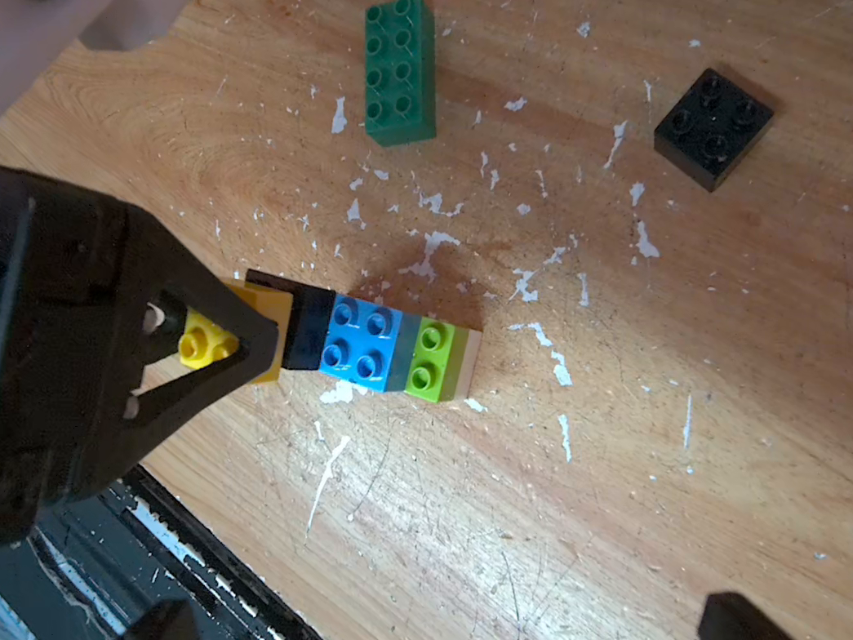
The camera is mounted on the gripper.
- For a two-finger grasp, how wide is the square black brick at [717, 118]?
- about 0.03 meters
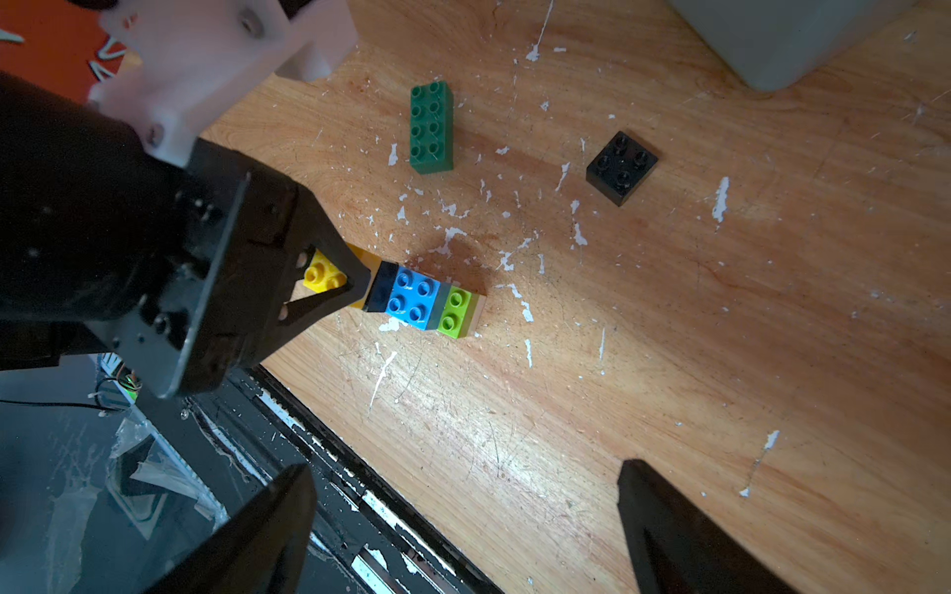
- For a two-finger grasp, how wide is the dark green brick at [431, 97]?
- about 0.03 meters
